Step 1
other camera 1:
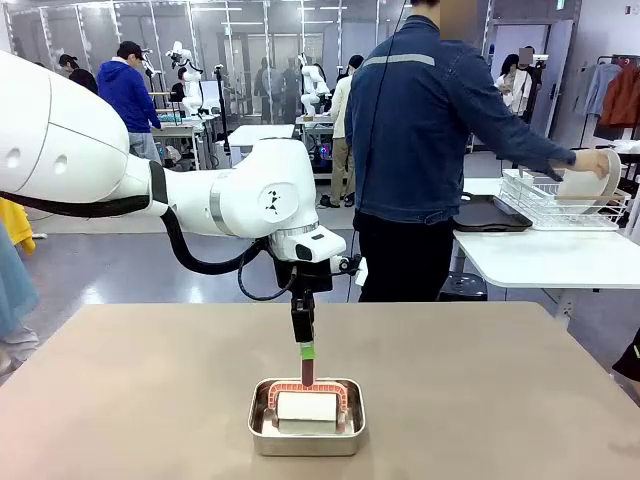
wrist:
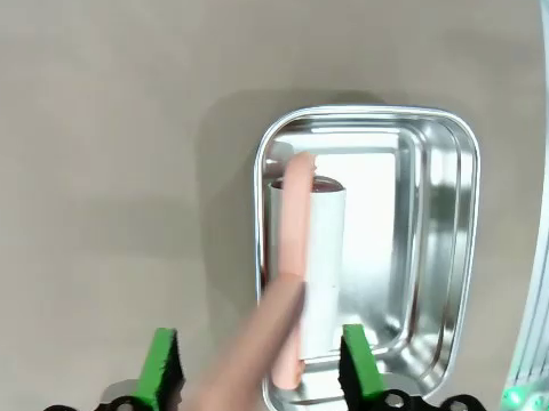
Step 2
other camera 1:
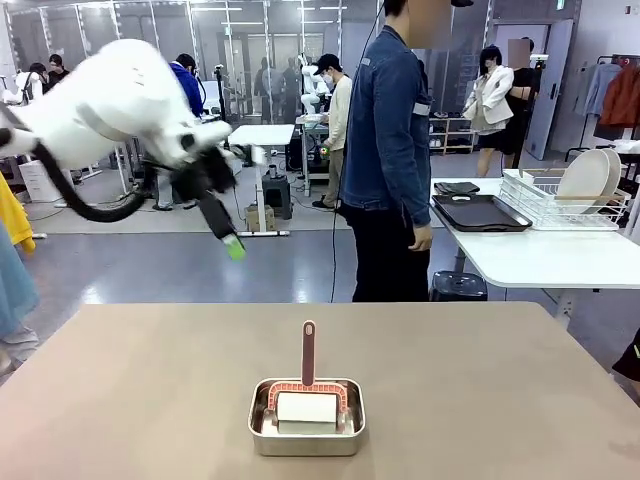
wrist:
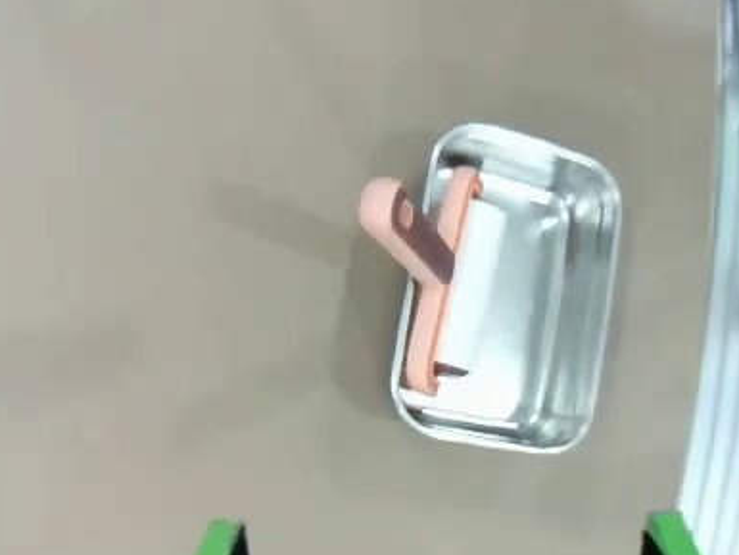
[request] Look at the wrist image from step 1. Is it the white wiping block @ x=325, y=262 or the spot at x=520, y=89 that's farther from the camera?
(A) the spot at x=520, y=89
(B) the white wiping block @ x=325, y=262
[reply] A
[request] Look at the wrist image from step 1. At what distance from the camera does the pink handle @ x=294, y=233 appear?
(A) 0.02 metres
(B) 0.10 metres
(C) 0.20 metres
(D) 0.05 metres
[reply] C
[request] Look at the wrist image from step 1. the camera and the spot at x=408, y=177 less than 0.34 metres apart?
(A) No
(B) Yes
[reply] B
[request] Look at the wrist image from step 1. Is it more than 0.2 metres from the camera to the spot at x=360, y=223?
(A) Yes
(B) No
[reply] A
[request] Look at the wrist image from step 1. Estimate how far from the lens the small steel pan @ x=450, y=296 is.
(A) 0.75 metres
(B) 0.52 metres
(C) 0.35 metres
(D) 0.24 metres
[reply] D
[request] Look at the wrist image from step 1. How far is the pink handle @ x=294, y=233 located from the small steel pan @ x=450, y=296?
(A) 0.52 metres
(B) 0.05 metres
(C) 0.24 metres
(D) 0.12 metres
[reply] D
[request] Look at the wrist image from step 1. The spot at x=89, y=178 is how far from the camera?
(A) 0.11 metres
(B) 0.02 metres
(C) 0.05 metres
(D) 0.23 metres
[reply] D
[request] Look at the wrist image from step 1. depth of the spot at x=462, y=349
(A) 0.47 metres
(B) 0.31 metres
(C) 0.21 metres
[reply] B
